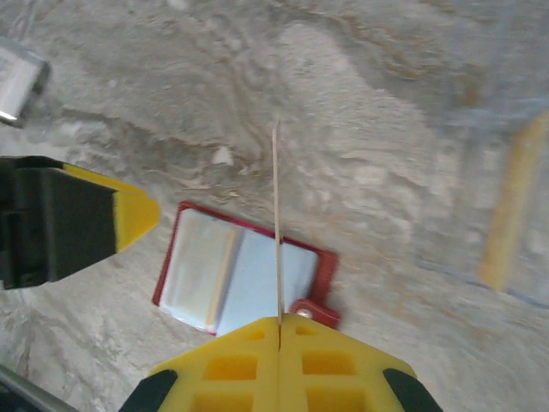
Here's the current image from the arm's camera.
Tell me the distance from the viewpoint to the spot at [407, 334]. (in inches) 9.1 inches
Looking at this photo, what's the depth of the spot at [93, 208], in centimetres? 17.9 centimetres
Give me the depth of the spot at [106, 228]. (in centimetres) 18.5 centimetres
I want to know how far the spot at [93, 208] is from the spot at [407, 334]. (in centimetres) 21.6 centimetres
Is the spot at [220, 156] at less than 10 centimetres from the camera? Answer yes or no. no
